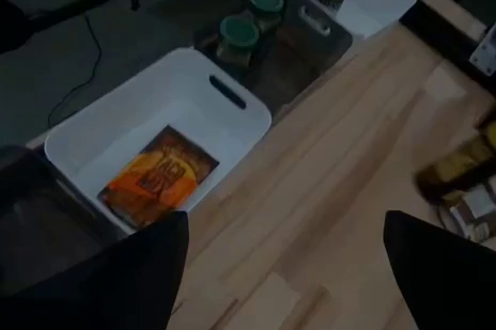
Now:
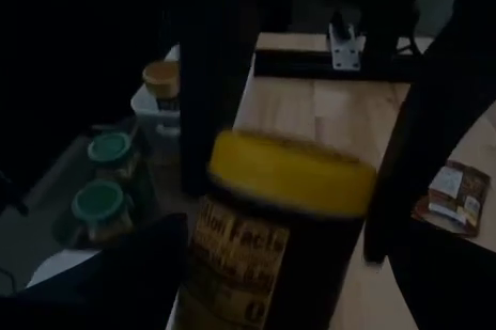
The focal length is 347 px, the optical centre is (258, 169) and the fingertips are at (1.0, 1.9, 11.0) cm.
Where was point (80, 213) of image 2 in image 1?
[224, 31]
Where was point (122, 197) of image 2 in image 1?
[256, 40]
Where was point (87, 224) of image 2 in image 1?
[220, 42]
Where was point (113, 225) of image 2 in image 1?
[237, 56]
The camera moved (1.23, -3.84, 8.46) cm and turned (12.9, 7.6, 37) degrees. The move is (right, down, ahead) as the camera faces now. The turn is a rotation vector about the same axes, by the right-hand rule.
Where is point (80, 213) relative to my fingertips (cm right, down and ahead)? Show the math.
In image 1: (224, 31)
Lens distortion: small
Corrected for the turn = (224, 31) rotated by (-12.9, -7.6, -37) degrees = (131, 168)
Shift in x = 131 - 80 = 51 px
Pixels from centre = 131 - 258 = -127 px
Depth = (focal length * move right - pixels from centre * move ahead) / shift = (347 * 1.23 - (-127) * 8.46) / 51 = (426.81 - (-1074.42)) / 51 = 1501.23 / 51 = 29.4 cm
Right of the camera = (x - centre x) * depth / focal length = (80 - 258) * 29.4 / 347 = -15.1 cm
Down from the camera = (y - centre y) * depth / focal length = (213 - 169) * 29.4 / 347 = 3.7 cm
From the fingertips = (right, down, depth) - fingertips = (-15.1, 3.7, 29.4) - (1.0, 1.9, 11.0) = (-16.1, 1.8, 18.4) cm
Between the fingers? no
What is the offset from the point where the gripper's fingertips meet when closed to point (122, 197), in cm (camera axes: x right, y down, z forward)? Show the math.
In image 1: (256, 40)
Lens distortion: small
Corrected for the turn = (256, 40) rotated by (-12.9, -7.6, -37) degrees = (162, 157)
Shift in x = 162 - 122 = 40 px
Pixels from centre = 162 - 258 = -96 px
Depth = (focal length * move right - pixels from centre * move ahead) / shift = (347 * 1.23 - (-96) * 8.46) / 40 = (426.81 - (-812.16)) / 40 = 1238.97 / 40 = 31.0 cm
Right of the camera: about -12.3 cm
Down from the camera: about 2.5 cm
From the fingertips = (right, down, depth) - fingertips = (-12.3, 2.5, 31.0) - (1.0, 1.9, 11.0) = (-13.3, 0.6, 20.0) cm
Between the fingers? no
